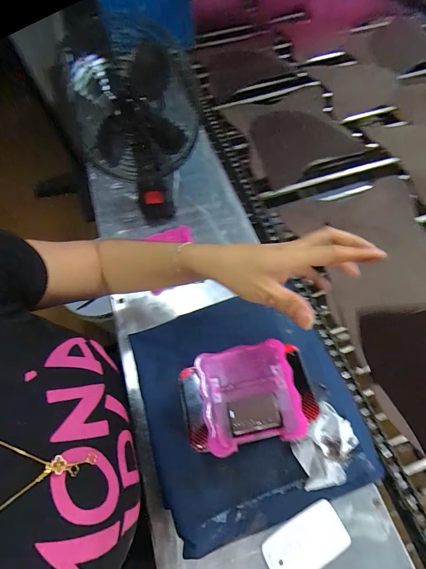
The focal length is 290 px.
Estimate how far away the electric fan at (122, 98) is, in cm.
50.7
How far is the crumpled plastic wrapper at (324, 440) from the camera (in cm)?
38.9
